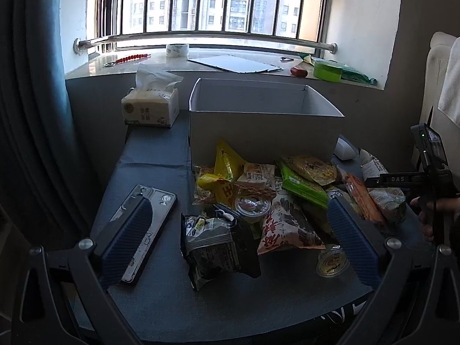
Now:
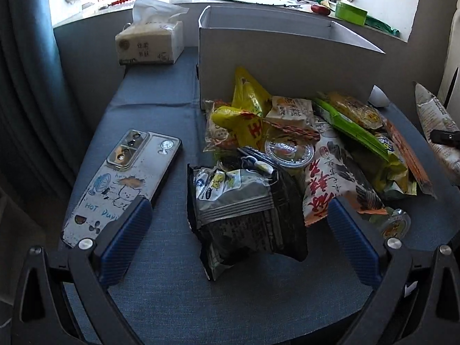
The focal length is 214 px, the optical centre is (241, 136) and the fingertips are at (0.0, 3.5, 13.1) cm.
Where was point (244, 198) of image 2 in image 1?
[214, 235]
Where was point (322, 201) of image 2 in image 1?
[271, 239]
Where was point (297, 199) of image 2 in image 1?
[251, 237]
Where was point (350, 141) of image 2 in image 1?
[298, 197]
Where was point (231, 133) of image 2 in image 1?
[212, 192]
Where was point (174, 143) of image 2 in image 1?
[171, 197]
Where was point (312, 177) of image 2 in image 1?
[267, 223]
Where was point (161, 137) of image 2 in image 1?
[161, 192]
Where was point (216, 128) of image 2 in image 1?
[201, 189]
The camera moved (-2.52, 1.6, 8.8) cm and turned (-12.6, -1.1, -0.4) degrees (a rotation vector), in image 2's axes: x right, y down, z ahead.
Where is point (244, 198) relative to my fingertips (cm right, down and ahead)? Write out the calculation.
Same point in image 1: (214, 235)
Lens distortion: small
With the camera's turn undone = (214, 235) rotated by (12.6, 1.1, 0.4) degrees = (219, 182)
Shift in x = 219 - 244 = -25 px
Pixels from centre = 219 - 241 = -22 px
Depth = (focal length · move right - pixels from centre · move ahead) / shift = (214 · (-2.52) - (-22) · 8.8) / (-25) = (-539.28 - (-193.6)) / (-25) = -345.68 / (-25) = 13.8 cm
Right of the camera = (x - centre x) · depth / focal length = (244 - 241) · 13.8 / 214 = 0.2 cm
Down from the camera = (y - centre y) · depth / focal length = (198 - 136) · 13.8 / 214 = 4.0 cm
Offset = (right, down, depth) - fingertips = (0.2, 4.0, 13.8) - (0.0, 3.5, 13.1) = (0.2, 0.5, 0.7) cm
Between the fingers? maybe
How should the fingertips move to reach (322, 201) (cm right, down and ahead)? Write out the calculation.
Same point in image 1: (271, 239)
Lens distortion: noticeable, but triangulation still works here
With the camera's turn undone = (271, 239) rotated by (12.6, 1.1, 0.4) degrees = (272, 186)
Shift in x = 272 - 322 = -50 px
Pixels from centre = 272 - 241 = 31 px
Depth = (focal length · move right - pixels from centre · move ahead) / shift = (214 · (-2.52) - 31 · 8.8) / (-50) = (-539.28 - 272.8) / (-50) = -812.08 / (-50) = 16.2 cm
Right of the camera ≈ 6.7 cm
Down from the camera ≈ 5.3 cm
Offset = (right, down, depth) - fingertips = (6.7, 5.3, 16.2) - (0.0, 3.5, 13.1) = (6.7, 1.8, 3.1) cm
Between the fingers? no
